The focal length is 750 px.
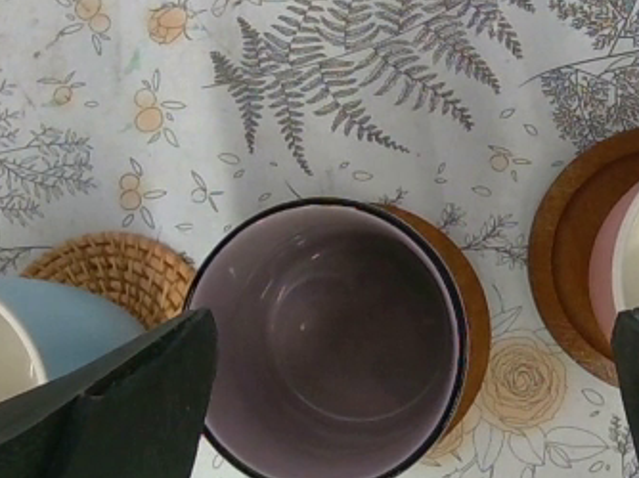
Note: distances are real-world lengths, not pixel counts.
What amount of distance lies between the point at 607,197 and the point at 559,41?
0.072 metres

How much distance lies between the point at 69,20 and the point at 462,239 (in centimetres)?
20.4

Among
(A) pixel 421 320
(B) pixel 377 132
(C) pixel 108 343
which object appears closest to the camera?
(C) pixel 108 343

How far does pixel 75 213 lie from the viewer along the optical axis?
0.349 metres

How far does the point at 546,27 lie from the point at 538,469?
0.611 feet

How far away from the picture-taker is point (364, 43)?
0.326 metres

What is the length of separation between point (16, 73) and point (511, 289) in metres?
0.244

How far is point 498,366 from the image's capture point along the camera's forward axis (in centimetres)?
30.6

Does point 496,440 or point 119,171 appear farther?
point 119,171

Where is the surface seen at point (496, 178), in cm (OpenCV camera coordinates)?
(7.5, -2.6, 31.1)

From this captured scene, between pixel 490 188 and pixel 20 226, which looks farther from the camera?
pixel 20 226

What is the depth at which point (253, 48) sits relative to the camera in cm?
33.6

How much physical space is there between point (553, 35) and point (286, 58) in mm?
117

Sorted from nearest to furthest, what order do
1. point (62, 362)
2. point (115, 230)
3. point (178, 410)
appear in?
point (178, 410)
point (62, 362)
point (115, 230)

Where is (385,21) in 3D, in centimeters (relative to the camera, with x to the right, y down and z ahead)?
(2.9, -9.5, 32.5)

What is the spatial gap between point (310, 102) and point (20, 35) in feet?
0.459

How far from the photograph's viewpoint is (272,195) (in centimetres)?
33.1

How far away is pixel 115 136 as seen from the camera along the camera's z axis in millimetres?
347

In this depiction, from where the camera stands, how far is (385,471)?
220mm

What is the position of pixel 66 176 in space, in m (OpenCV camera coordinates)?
(-0.112, -0.028, 0.351)

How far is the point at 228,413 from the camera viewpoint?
246 mm

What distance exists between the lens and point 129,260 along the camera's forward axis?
0.337m

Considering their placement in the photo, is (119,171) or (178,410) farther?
(119,171)
